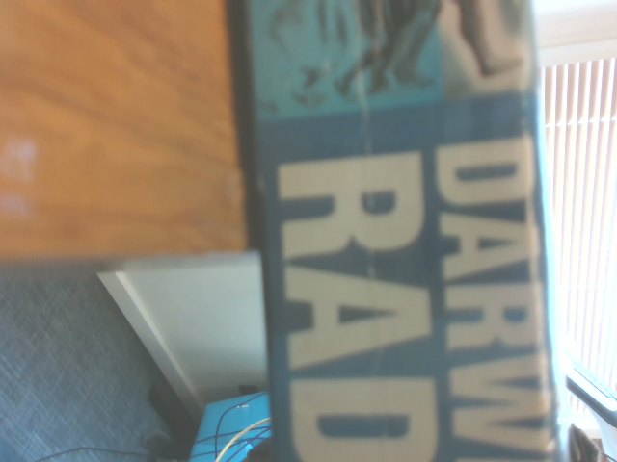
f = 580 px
Please tell me the depth of the white baseboard at [152, 327] as seen from the camera.
A) 0.4 metres B) 1.9 metres C) 0.2 metres D) 0.9 metres
=> B
How far away does point [602, 182] sit from the point where this was shot?
A) 2.6 metres B) 1.2 metres
=> B
How far into the scene is point [38, 435], counting from the camera?
A) 1.5 metres B) 3.2 metres C) 4.7 metres D) 2.2 metres
=> A
Tell me how far into the scene point [20, 387] sits, measured from the camera.
A) 0.3 metres B) 3.1 metres C) 1.5 metres D) 0.7 metres
=> C
Identify the one closer to the camera: point [39, 299] or point [202, 304].
A) point [39, 299] B) point [202, 304]
=> A
At what distance from the camera does point [108, 284] appear?
A) 3.0 metres B) 1.1 metres C) 0.7 metres D) 1.8 metres
=> D
Next, the distance between point [259, 339] and the white baseboard at [152, 327].
A) 0.2 metres B) 0.4 metres C) 0.6 metres
=> B
Give the depth of point [259, 339] relative to the camera.
A) 1.2 metres B) 1.9 metres
=> B
